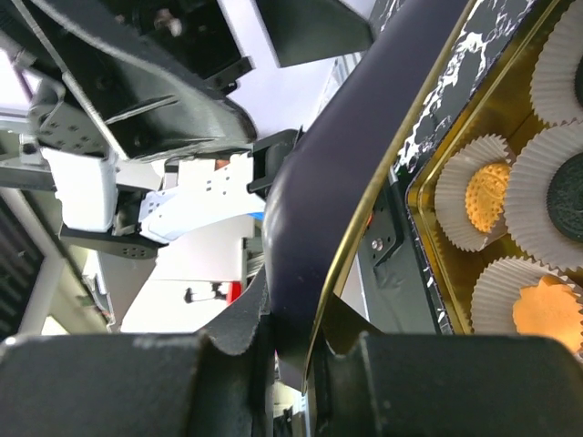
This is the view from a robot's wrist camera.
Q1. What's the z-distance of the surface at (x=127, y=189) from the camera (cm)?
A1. 49.7 centimetres

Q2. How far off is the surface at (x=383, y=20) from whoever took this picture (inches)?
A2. 18.4 inches

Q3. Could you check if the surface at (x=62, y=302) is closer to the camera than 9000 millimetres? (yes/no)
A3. yes

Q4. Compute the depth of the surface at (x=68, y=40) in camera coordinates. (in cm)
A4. 15.6 centimetres

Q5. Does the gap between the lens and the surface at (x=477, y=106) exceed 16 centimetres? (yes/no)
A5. yes

